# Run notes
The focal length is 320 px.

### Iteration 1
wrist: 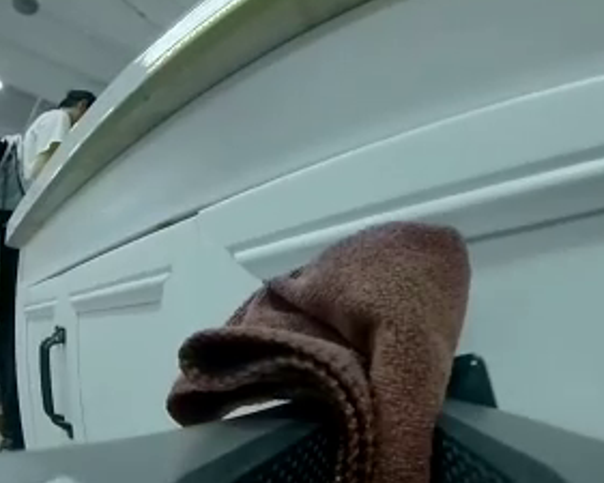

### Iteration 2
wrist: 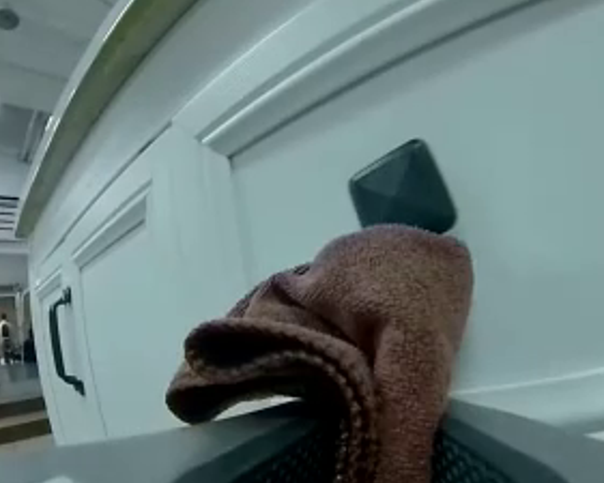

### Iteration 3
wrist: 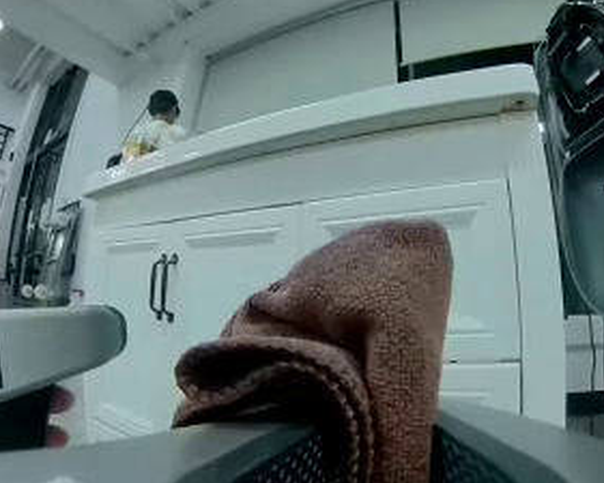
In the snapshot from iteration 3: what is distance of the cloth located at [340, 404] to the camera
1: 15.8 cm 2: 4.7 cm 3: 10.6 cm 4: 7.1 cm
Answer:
4
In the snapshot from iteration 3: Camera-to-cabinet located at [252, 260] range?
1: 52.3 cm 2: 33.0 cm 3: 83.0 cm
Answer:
1
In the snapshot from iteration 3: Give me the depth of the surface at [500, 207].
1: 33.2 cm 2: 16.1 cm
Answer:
1
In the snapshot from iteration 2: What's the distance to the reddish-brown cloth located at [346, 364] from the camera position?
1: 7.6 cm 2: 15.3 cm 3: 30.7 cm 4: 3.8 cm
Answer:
1
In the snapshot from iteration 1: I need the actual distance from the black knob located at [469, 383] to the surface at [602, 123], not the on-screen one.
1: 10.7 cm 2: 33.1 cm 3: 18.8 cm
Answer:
1
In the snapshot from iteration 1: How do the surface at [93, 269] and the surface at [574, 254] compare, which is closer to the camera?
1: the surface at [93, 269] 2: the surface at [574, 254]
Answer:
2
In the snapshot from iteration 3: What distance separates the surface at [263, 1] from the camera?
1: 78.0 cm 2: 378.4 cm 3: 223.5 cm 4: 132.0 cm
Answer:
3
